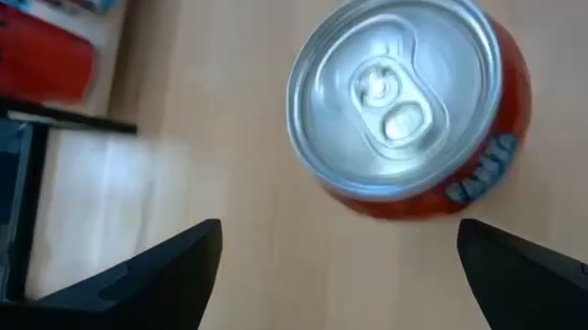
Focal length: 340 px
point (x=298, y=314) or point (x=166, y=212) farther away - point (x=166, y=212)
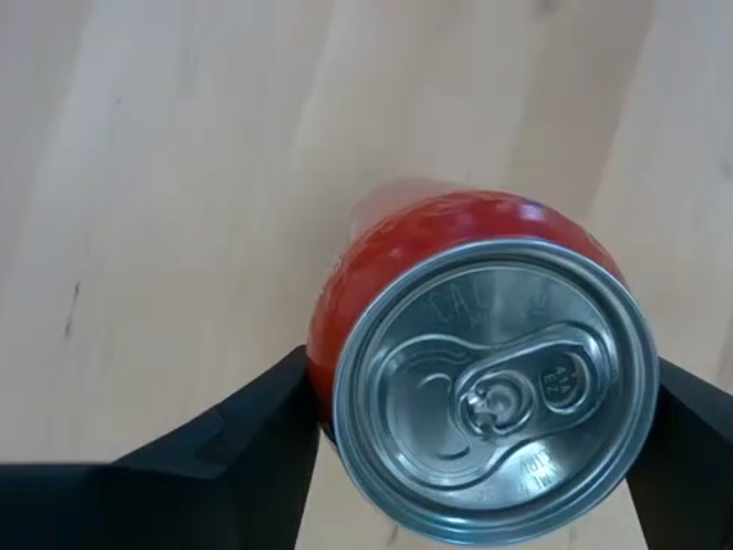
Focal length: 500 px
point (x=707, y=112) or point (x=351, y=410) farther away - point (x=707, y=112)
